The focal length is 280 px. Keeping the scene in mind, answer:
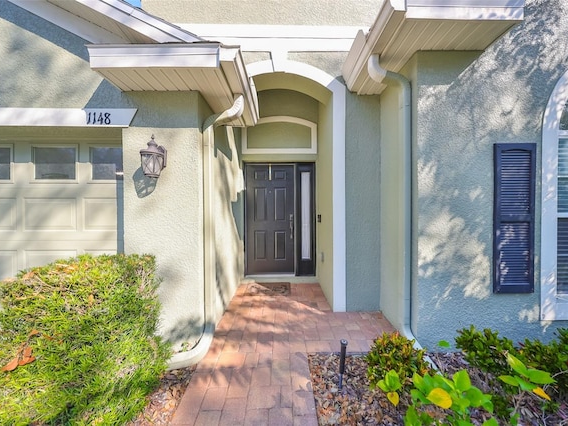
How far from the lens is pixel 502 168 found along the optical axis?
8.68ft

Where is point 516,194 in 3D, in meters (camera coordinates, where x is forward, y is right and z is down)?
(2.64, 2.23, -0.18)

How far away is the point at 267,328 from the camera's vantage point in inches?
128

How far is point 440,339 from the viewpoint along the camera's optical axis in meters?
2.67

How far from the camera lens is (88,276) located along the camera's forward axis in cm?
193

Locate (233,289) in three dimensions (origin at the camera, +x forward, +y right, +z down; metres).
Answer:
(4.39, -0.78, 1.20)

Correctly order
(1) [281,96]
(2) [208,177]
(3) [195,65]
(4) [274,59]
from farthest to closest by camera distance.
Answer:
(1) [281,96] > (4) [274,59] > (2) [208,177] > (3) [195,65]

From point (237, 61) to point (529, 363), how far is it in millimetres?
3252

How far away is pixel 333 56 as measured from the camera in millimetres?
3633

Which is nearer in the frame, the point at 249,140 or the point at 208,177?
the point at 208,177

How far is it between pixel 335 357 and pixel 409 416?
50.0 inches

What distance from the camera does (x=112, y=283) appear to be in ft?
6.59

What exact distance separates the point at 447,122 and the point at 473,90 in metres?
0.41

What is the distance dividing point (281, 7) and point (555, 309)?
462 cm

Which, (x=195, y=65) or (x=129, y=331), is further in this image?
(x=195, y=65)

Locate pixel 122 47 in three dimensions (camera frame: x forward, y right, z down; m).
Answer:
(2.38, -1.36, -1.39)

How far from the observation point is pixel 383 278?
3495 mm

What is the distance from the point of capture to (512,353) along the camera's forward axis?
194 centimetres

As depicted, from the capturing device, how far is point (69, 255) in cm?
323

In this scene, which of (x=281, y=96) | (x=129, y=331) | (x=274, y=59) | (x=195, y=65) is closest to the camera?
(x=129, y=331)

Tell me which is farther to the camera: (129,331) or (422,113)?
(422,113)

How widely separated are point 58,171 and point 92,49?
158cm

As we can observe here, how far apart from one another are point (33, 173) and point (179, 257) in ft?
6.65
